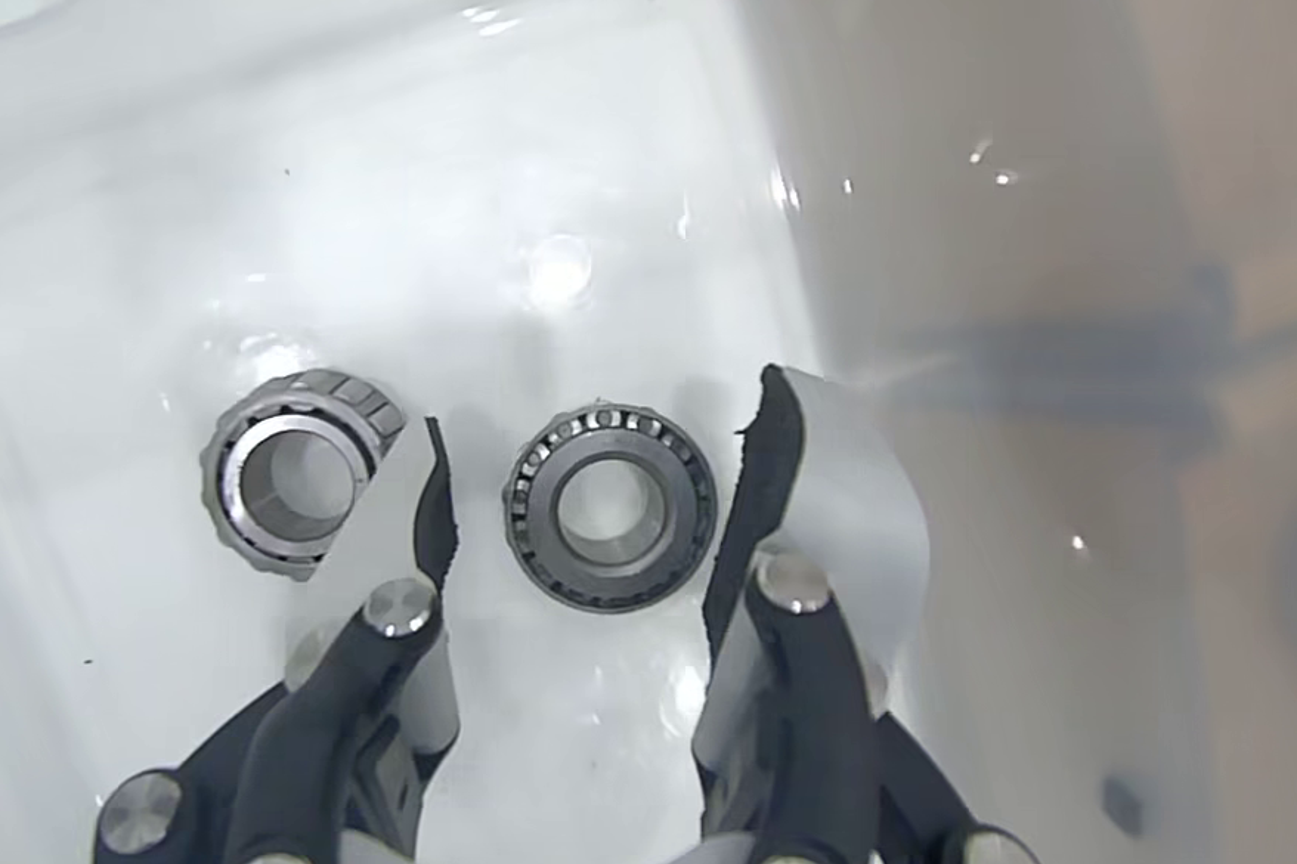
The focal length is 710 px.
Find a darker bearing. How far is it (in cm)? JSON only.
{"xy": [612, 520], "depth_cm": 13.2}
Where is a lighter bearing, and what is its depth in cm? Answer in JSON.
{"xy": [299, 479], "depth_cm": 13.2}
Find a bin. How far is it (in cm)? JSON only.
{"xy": [1124, 118], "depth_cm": 6.6}
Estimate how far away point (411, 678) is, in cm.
8.1
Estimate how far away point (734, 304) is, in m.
0.136
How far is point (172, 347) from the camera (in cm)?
13.3
